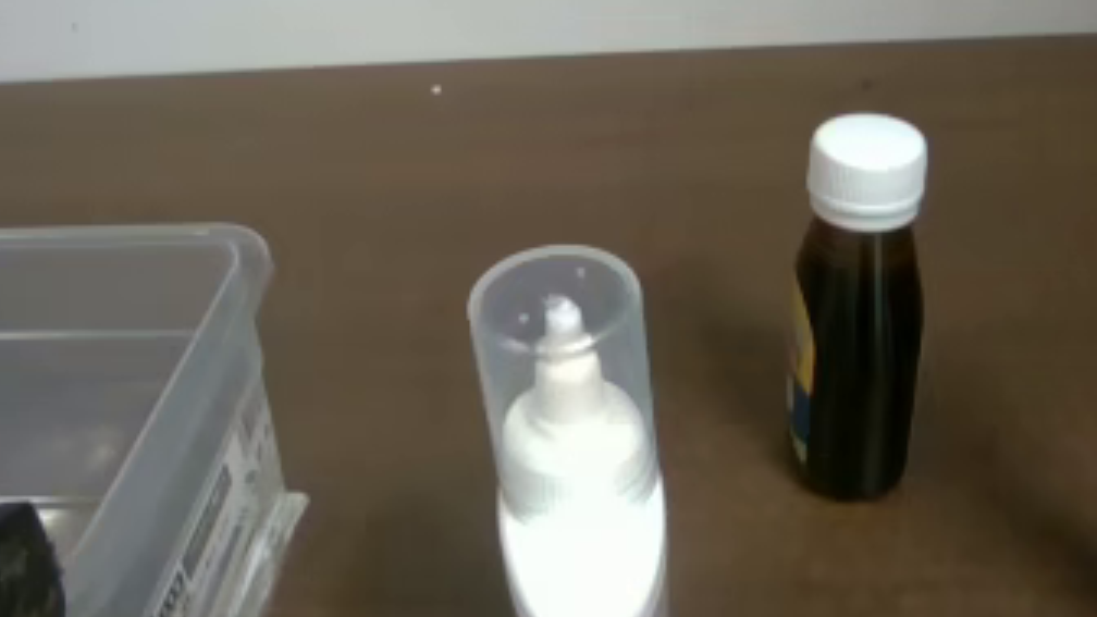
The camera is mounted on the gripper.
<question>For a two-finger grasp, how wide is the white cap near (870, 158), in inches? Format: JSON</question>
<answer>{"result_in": 1}</answer>
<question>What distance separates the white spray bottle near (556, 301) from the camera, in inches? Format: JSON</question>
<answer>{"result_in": 7}</answer>
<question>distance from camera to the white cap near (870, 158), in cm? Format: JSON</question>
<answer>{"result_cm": 27}</answer>
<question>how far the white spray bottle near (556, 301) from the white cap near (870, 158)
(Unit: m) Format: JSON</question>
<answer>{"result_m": 0.12}</answer>
